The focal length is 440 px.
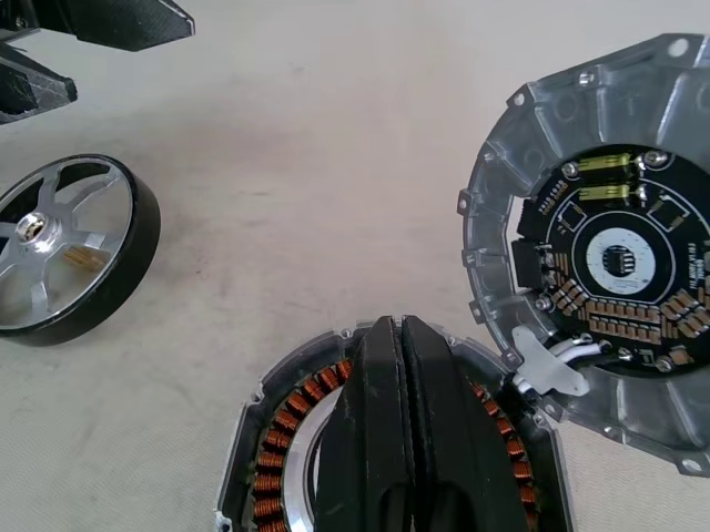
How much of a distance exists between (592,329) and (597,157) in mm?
41

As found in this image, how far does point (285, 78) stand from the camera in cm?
31.7

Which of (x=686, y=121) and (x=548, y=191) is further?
(x=548, y=191)

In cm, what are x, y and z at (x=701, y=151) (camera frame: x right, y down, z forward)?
(6.2, -2.0, 7.6)

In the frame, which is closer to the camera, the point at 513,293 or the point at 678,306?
the point at 678,306

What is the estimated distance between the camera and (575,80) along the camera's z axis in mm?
90

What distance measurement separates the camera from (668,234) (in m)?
0.09

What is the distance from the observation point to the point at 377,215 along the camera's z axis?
21.6 cm

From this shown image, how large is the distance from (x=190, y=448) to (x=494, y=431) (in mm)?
111

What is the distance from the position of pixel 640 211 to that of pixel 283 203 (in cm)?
16.4

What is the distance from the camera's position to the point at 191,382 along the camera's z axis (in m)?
0.16

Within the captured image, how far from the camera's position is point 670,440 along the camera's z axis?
91mm

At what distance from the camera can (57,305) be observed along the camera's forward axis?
167 mm

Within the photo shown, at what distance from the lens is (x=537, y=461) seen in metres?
0.12

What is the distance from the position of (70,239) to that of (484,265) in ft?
0.53

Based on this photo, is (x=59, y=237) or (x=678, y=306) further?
(x=59, y=237)

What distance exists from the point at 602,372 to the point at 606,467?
0.05 m

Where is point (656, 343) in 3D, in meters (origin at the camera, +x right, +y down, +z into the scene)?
(0.066, 0.016, 0.093)

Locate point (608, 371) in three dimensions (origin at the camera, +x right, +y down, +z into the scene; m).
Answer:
(0.061, 0.025, 0.102)

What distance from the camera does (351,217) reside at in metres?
0.21

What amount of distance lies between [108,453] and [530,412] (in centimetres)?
13.1

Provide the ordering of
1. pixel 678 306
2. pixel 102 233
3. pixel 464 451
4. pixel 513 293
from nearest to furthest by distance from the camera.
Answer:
pixel 464 451 < pixel 678 306 < pixel 513 293 < pixel 102 233

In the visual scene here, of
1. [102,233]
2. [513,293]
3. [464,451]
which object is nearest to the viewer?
[464,451]
